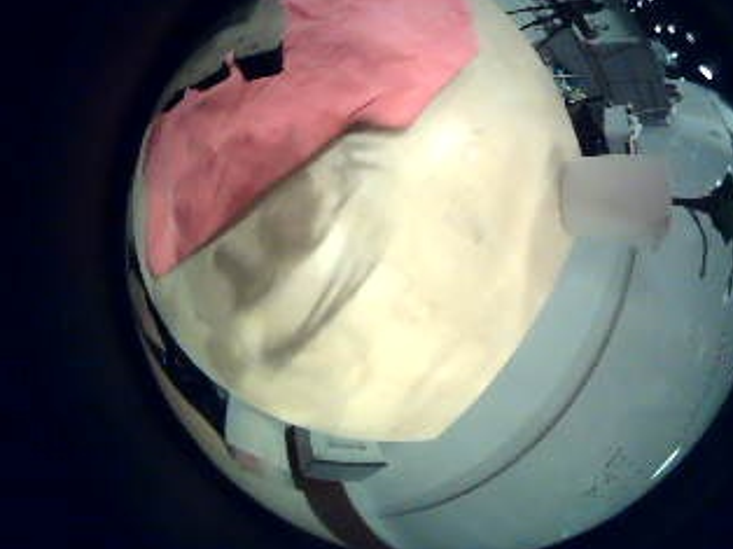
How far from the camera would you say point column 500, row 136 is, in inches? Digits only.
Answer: 4.8
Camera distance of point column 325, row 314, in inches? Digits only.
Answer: 6.6
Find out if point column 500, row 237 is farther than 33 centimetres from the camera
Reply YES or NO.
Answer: NO
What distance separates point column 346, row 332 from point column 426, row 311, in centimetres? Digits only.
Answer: 8.3
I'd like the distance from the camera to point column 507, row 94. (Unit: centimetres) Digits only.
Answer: 9.8
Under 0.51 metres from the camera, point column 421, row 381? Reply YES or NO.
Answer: YES
